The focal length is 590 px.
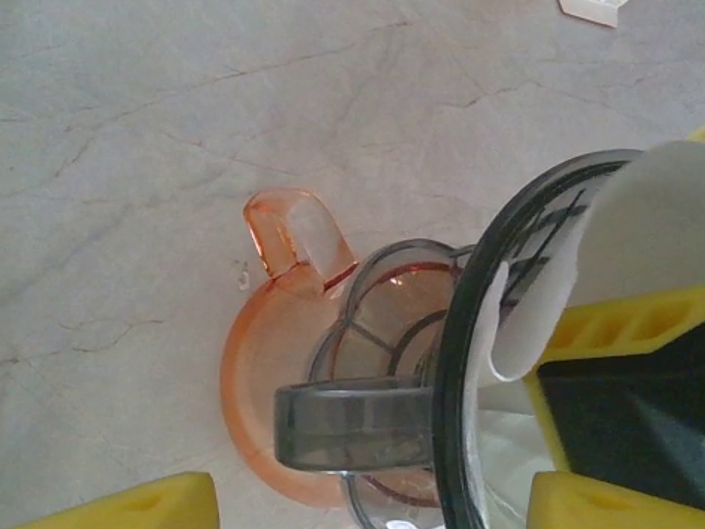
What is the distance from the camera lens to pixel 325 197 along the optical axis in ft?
0.888

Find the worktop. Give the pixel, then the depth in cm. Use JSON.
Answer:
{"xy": [124, 146], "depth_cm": 23.7}

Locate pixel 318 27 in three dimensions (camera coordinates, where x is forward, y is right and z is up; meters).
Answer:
(0.283, -0.016, 0.113)

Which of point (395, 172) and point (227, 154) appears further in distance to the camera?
point (395, 172)

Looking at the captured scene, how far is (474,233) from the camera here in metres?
0.303

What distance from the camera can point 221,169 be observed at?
9.92 inches

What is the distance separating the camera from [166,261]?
9.31 inches

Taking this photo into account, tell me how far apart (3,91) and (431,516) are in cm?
21.2

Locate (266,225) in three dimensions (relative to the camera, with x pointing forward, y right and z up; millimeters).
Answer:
(254, -37, 17)

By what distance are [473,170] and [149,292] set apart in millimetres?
174

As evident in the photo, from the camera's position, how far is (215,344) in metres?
0.239

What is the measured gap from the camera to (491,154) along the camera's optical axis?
316 millimetres

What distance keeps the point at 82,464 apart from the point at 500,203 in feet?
0.755

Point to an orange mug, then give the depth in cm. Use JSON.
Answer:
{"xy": [258, 385], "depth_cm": 24.2}

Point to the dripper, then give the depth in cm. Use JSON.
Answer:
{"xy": [362, 431], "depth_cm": 11.2}

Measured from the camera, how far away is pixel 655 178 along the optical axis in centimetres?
11.7

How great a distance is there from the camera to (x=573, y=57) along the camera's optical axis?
0.355 meters

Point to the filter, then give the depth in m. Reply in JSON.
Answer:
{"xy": [675, 236], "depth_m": 0.124}

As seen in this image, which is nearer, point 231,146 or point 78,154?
point 78,154

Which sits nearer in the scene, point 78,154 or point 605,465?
point 605,465

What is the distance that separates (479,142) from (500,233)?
8.77 inches
